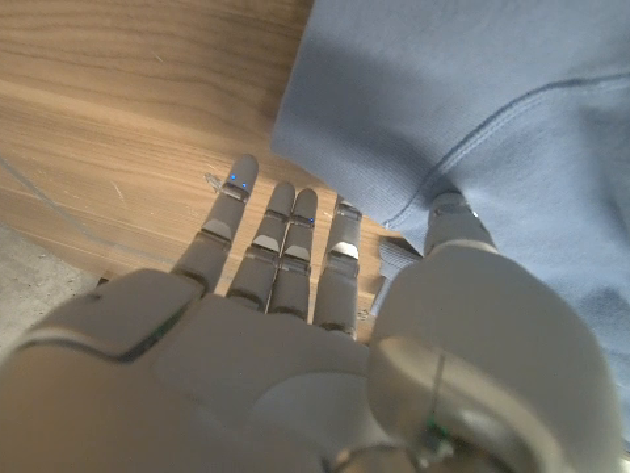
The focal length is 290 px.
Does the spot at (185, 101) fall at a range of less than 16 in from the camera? Yes
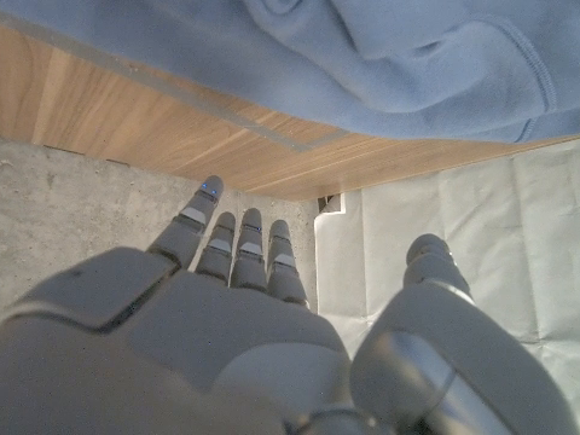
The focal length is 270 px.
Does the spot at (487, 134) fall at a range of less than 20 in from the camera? Yes
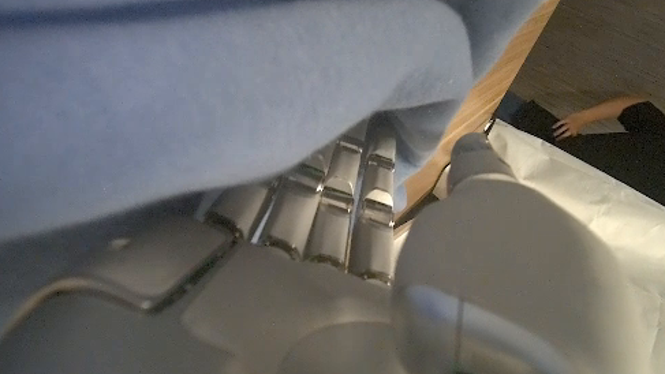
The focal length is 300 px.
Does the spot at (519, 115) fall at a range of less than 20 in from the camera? No
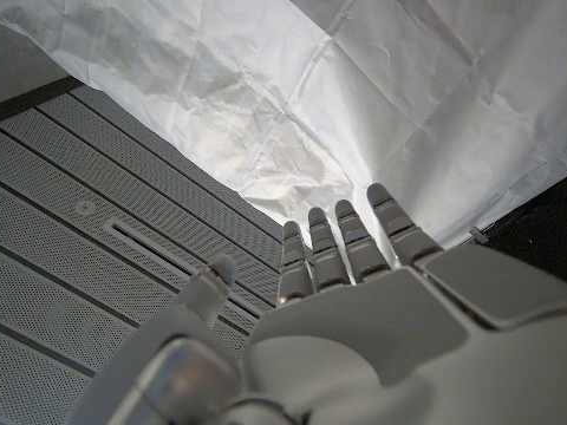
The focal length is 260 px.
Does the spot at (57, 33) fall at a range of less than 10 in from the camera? No
